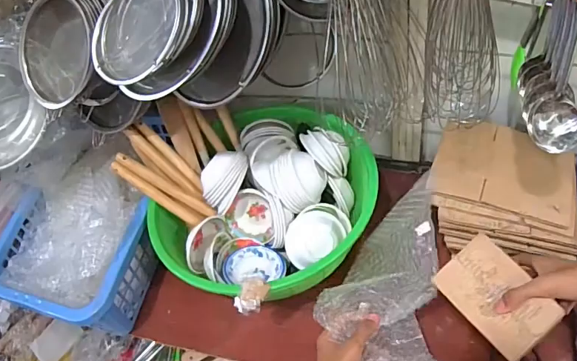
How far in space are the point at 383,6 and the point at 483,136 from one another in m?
0.25

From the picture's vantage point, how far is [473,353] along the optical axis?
1.898 ft

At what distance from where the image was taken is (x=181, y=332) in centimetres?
70.8

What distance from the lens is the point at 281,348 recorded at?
65.9 cm

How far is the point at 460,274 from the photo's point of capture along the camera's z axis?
0.47m

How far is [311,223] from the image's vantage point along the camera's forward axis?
0.63 meters

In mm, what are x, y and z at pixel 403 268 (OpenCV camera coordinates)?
(152, 117, 588)

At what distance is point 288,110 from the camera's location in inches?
32.43

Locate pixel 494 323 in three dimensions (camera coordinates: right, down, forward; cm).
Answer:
(21.4, 14.7, 42.6)

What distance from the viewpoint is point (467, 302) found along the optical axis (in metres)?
0.45

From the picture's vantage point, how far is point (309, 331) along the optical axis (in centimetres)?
65.6

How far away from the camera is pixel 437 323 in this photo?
61.4 centimetres

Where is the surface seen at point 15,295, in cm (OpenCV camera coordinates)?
(-44.9, 15.4, 62.4)
